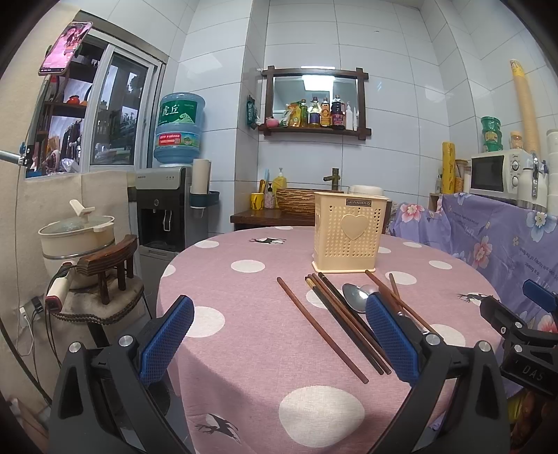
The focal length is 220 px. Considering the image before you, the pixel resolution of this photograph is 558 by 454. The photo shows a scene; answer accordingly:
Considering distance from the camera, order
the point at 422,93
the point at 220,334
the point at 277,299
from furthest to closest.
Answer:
the point at 422,93, the point at 277,299, the point at 220,334

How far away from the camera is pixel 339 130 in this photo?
1.235 metres

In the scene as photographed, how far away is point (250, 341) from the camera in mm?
218

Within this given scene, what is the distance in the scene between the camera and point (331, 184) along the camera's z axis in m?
1.402

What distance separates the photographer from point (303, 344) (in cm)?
21.5

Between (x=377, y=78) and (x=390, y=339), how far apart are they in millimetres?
1743

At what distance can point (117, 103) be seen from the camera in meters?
0.751

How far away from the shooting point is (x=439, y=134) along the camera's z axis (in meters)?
1.148

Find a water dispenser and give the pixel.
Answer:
(164, 205)

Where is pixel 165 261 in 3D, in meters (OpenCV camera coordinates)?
(-0.582, 0.138, 0.975)

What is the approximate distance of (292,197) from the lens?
1.068 metres

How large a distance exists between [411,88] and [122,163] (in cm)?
199.2

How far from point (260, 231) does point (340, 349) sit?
22.60 inches

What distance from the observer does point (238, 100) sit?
101.4 cm

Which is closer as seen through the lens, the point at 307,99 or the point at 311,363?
the point at 311,363

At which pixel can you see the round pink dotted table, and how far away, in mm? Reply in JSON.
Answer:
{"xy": [251, 349], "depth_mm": 204}

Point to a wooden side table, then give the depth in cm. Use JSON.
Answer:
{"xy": [271, 217], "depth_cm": 108.1}

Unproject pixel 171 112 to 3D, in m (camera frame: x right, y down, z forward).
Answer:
(-0.541, -0.608, 0.841)

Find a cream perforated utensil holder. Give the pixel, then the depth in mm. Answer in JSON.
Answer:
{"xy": [349, 232], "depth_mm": 394}

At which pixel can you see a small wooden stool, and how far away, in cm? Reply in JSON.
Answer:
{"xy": [108, 265], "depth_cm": 37.9}

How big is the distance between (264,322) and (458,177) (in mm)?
1498

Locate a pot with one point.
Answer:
(77, 234)

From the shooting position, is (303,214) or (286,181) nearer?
(303,214)
